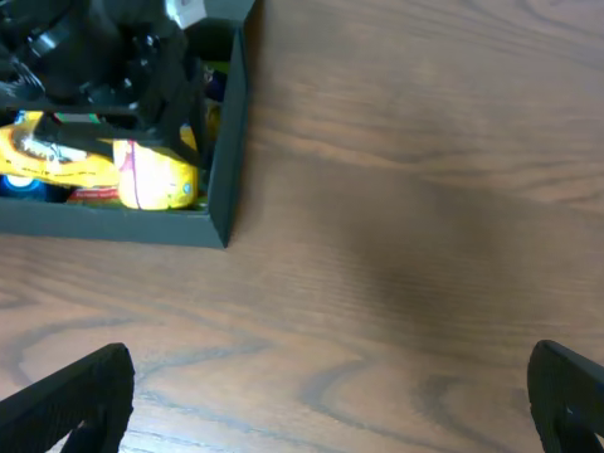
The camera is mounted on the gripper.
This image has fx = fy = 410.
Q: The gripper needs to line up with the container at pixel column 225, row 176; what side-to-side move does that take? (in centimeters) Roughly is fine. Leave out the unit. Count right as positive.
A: -8
